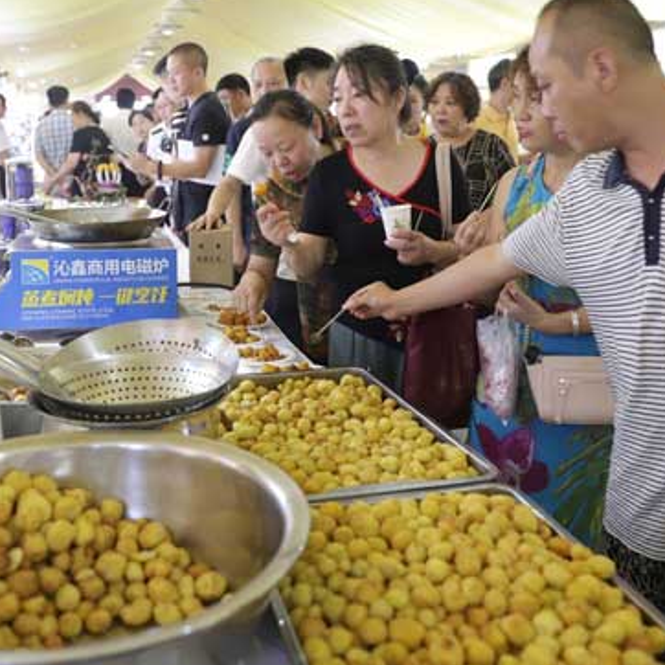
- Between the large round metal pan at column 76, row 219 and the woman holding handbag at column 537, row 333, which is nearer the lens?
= woman holding handbag
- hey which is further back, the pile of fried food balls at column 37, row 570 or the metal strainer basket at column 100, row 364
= metal strainer basket
